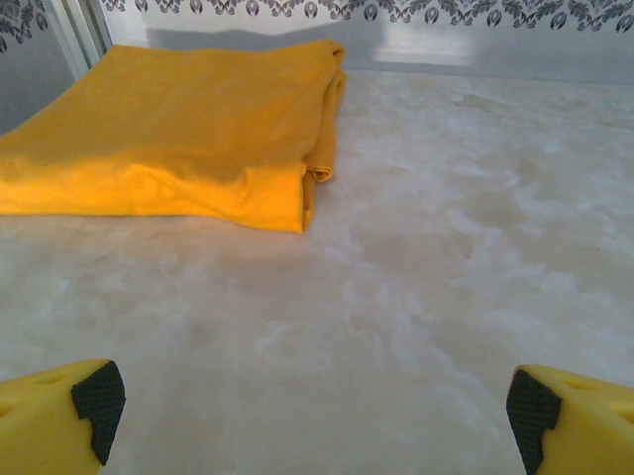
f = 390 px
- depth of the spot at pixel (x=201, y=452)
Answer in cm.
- 14.8 centimetres.
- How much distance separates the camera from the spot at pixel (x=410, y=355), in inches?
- 7.0 inches.
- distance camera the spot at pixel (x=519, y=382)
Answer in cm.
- 9.0 centimetres.
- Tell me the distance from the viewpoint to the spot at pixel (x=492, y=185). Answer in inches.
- 10.3 inches.
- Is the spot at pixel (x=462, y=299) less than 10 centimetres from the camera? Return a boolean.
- False
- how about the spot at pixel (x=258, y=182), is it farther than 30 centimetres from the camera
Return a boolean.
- False
